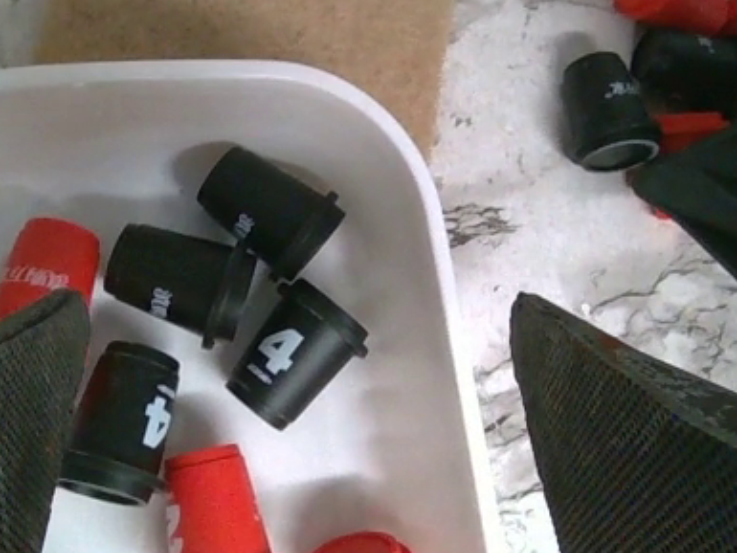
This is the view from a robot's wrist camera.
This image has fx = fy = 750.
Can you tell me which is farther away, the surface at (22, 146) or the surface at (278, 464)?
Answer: The surface at (278, 464).
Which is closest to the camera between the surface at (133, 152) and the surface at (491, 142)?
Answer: The surface at (133, 152).
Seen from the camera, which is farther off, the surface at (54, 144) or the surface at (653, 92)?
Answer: The surface at (653, 92).
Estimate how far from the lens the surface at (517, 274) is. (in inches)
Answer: Around 12.0 in.
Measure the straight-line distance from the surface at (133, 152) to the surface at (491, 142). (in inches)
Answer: Around 5.8 in.
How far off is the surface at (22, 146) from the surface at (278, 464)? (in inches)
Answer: Around 5.2 in.
